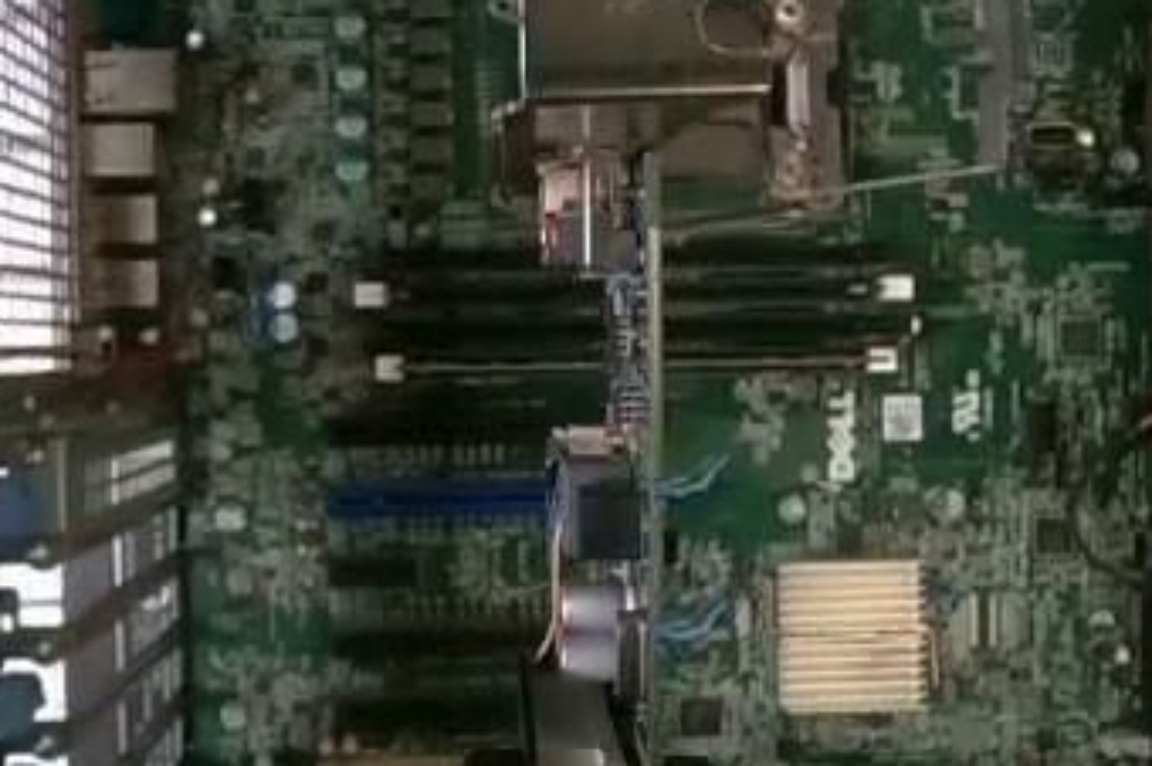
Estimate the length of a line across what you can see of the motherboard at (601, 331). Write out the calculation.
Real size ~ 28.5 cm
Opposite edges: (171, 345), (1150, 314)
Size in pixels = sqrt((1150 - 171)**2 + (345 - 314)**2) = 979 px
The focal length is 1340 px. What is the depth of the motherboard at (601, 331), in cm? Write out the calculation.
Distance from the camera = focal length * real size / size in pixels = 1340 * 28.5 / 979 = 39.0 cm
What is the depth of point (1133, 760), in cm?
39.1
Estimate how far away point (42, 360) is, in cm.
32.1
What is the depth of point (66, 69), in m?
0.345
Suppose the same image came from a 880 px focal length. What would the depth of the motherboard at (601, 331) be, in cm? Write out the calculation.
Distance from the camera = focal length * real size / size in pixels = 880 * 28.5 / 979 = 25.6 cm
